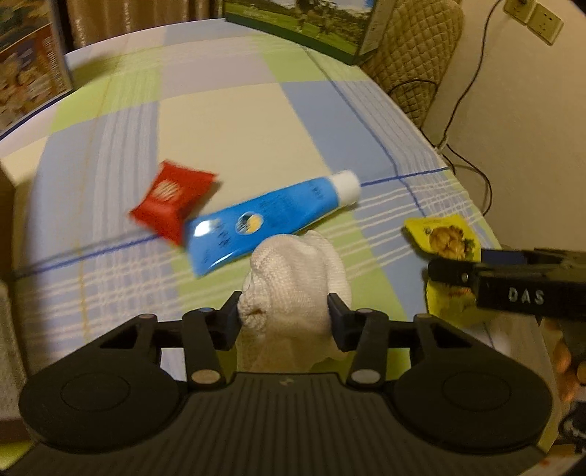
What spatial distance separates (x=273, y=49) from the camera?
352 mm

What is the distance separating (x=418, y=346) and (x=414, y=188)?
21.4 cm

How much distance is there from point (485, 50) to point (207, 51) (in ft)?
2.336

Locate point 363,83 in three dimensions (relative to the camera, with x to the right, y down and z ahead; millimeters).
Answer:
(111, -216, 342)

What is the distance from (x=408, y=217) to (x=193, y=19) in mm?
1342

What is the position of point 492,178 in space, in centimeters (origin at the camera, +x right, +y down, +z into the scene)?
(58.0, -15.3, 60.0)

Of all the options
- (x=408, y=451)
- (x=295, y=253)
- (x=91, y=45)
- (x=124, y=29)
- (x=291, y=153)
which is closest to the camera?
(x=408, y=451)

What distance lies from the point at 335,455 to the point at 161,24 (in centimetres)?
154.8

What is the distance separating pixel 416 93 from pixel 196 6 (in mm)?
1038

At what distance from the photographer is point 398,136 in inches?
11.52

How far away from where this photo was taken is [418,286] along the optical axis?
200 millimetres

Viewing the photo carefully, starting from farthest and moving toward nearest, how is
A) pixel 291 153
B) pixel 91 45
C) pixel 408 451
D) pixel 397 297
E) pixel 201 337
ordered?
1. pixel 91 45
2. pixel 291 153
3. pixel 397 297
4. pixel 201 337
5. pixel 408 451

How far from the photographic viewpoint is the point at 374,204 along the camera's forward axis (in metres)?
0.233

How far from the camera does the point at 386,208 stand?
0.766 feet

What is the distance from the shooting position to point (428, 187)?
0.848ft

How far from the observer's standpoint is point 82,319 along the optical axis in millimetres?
145

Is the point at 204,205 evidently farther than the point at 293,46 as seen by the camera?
No

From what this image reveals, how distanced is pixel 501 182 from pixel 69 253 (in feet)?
2.884

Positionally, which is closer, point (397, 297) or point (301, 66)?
point (397, 297)

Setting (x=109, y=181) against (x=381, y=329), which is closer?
(x=381, y=329)

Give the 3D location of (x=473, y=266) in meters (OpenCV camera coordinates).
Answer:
(0.123, 0.022, 0.149)

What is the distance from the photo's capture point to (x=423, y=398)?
0.154 ft

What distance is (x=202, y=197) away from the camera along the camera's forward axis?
0.206 meters
